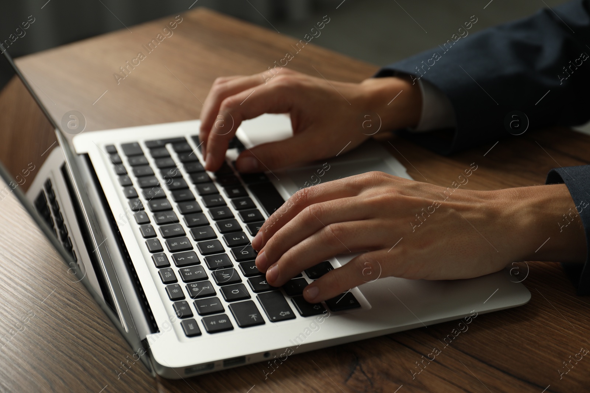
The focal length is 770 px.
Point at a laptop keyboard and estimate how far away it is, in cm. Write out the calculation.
Pixel: (209, 237)
Endpoints: (129, 143), (278, 322)
Size in the image = √((278 - 129)² + (322 - 143)²) = 233 px
Physical size ≈ 16.5 cm
Distance from the camera = focal length × physical size / size in the image = 770 × 16.5 / 233 = 54.5 cm
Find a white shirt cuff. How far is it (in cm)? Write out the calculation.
Pixel: (434, 109)
Endpoints: (427, 81), (439, 128)
Size in the image = √((439 - 427)² + (128 - 81)²) = 49 px
Physical size ≈ 4.4 cm
Distance from the camera = focal length × physical size / size in the image = 770 × 4.4 / 49 = 69.1 cm
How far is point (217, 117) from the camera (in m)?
0.634
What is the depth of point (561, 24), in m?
0.706
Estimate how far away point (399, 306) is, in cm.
49.7
